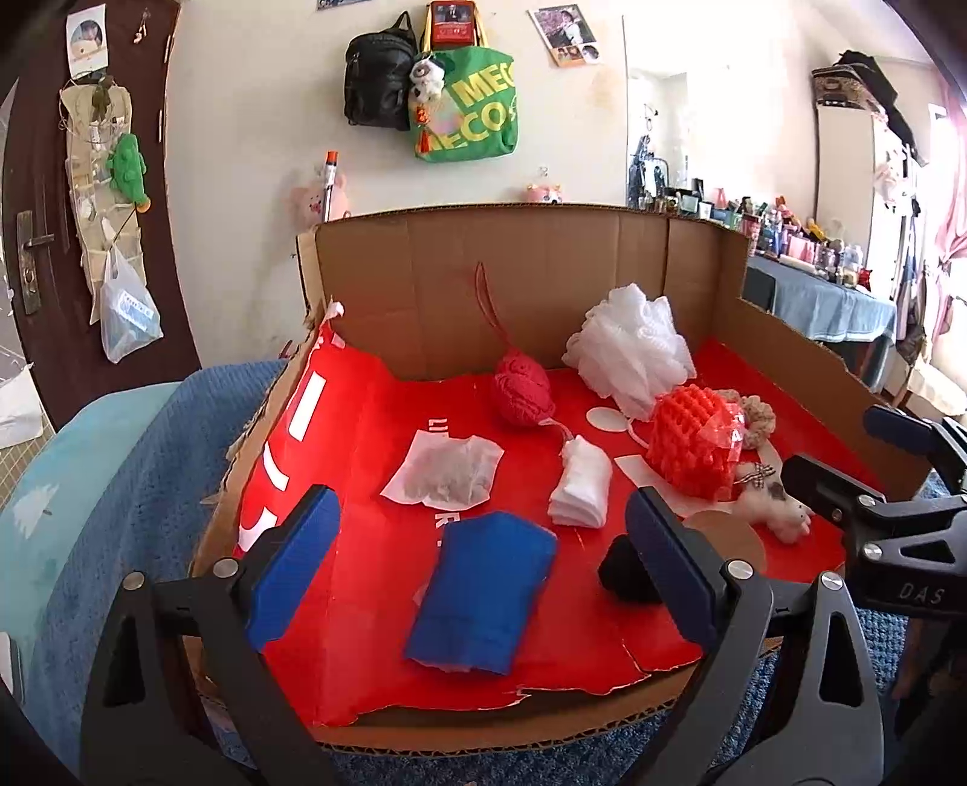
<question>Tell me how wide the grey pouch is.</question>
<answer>about 53mm</answer>
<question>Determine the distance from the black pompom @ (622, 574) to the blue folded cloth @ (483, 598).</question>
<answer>about 54mm</answer>
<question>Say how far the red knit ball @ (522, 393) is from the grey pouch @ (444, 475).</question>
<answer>about 71mm</answer>
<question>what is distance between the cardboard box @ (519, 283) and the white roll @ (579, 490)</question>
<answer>about 169mm</answer>
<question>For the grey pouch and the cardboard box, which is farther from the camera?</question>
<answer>the cardboard box</answer>
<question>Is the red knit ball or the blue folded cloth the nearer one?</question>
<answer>the blue folded cloth</answer>
